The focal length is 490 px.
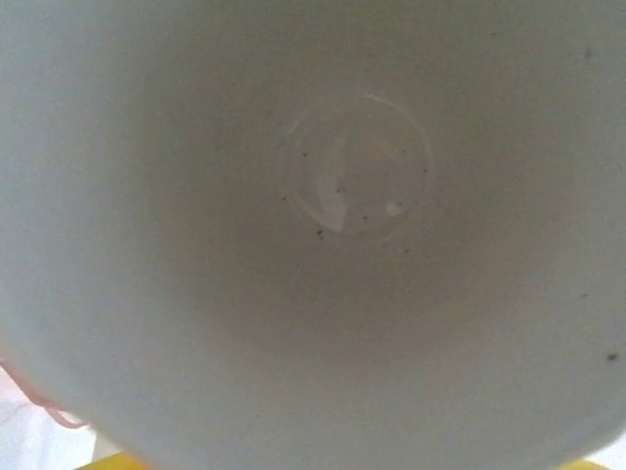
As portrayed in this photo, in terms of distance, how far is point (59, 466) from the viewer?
0.574 meters

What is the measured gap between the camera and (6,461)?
464mm

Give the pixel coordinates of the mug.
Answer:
(337, 196)

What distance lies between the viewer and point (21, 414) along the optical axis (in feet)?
1.588

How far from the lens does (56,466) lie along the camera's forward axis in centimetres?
56.7
